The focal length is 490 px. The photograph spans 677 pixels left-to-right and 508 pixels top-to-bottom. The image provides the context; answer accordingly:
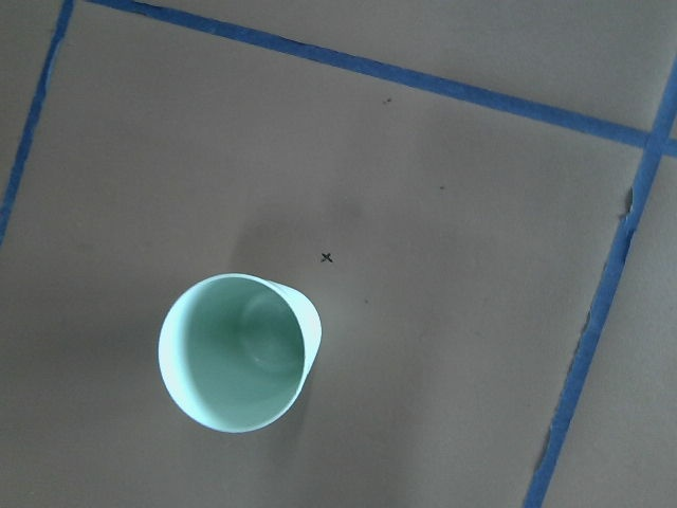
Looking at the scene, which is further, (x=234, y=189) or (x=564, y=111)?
(x=234, y=189)

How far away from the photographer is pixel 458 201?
0.302m

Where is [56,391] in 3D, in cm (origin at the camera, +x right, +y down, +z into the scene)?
(-19.9, 9.7, 34.2)

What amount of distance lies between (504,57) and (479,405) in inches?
8.38

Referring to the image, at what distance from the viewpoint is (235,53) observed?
12.82 inches

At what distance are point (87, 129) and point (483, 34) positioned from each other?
0.273m

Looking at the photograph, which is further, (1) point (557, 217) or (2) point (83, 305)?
(2) point (83, 305)

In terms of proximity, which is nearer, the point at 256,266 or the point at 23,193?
the point at 256,266

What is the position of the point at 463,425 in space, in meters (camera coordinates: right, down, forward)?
(0.076, 0.106, 0.299)

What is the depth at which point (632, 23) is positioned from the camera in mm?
287

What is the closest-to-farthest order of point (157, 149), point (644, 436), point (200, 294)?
point (200, 294) → point (644, 436) → point (157, 149)

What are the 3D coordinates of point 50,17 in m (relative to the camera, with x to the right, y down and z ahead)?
(-0.208, -0.169, 0.350)

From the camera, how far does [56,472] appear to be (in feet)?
1.120

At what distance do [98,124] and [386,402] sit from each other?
272 mm

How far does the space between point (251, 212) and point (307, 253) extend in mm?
47

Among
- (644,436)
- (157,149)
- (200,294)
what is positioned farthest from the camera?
(157,149)

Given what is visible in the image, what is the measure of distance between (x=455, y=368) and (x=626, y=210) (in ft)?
0.451

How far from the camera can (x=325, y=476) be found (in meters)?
0.312

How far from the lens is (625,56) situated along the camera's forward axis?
0.287m

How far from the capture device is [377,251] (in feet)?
1.014

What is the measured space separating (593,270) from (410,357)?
0.394 feet

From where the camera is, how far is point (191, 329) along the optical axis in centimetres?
26.4

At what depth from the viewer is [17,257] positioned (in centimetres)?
35.1
